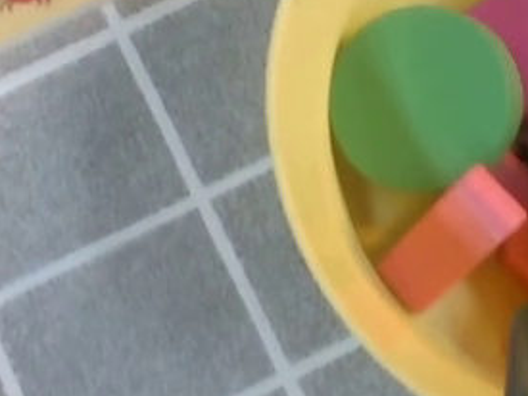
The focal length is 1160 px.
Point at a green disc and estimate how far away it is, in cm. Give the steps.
Pixel: (425, 97)
Edges: (336, 140), (508, 54)
Size in pixels = sqrt((508 - 336)^2 + (140 - 54)^2) = 192 px
Real size ≈ 3.3 cm
Depth = focal length * real size / size in pixels = 1160 * 3.3 / 192 = 19.9 cm
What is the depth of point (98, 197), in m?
0.225
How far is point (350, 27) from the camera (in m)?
0.207
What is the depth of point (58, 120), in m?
0.229
